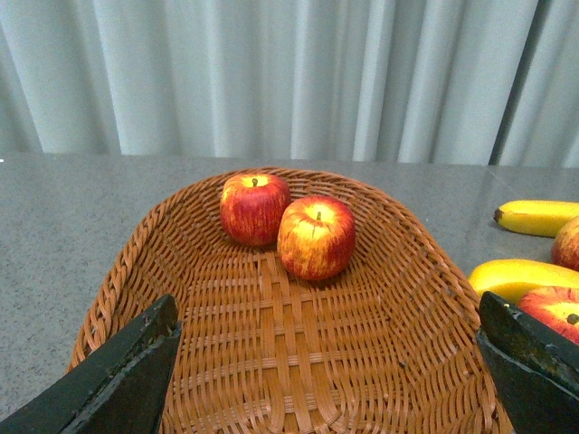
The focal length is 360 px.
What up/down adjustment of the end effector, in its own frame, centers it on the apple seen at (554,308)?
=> Shift 11.4cm down to line up.
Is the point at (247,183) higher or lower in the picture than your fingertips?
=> In the picture, the point at (247,183) appears higher than the fingertips.
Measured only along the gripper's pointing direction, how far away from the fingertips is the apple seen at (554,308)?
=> 11.5cm along the approach axis.
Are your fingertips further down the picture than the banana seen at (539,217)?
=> Yes.
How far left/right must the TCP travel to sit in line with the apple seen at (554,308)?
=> About 18.3cm right, I think.
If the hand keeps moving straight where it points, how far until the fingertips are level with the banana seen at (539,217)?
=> Around 28.2cm forward.
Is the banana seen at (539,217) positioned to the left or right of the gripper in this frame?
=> I'm going with right.
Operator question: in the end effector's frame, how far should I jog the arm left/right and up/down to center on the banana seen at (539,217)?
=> The gripper should go 28.0cm right and 13.1cm down.
